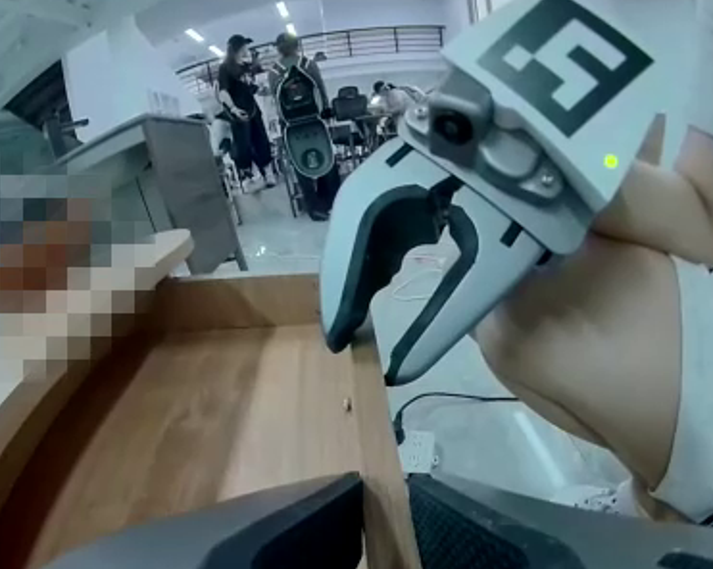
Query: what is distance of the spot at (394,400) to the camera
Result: About 0.619 metres
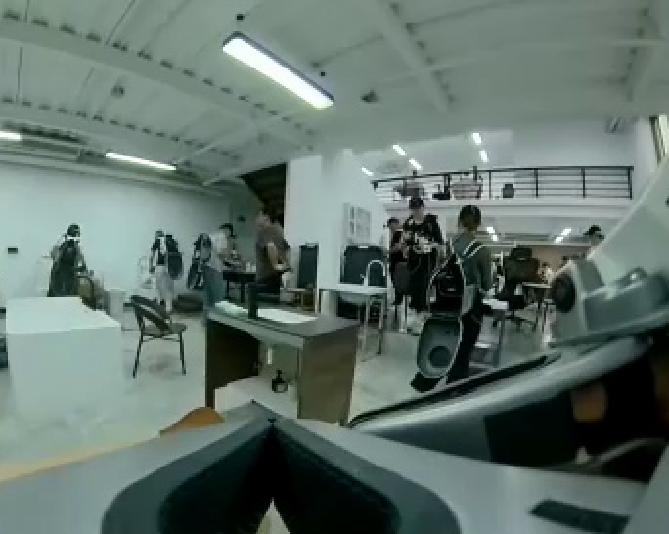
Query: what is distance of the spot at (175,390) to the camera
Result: About 1.880 metres
